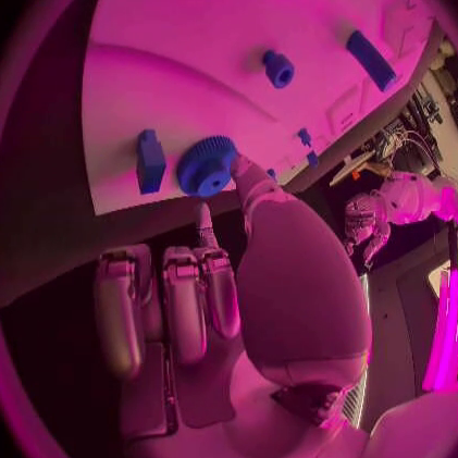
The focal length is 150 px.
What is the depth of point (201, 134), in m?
0.098
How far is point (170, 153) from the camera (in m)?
0.095
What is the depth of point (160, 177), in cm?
7.2
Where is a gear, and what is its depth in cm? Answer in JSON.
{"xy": [209, 166], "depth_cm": 11.1}
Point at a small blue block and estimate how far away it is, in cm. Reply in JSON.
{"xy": [151, 160], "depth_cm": 6.3}
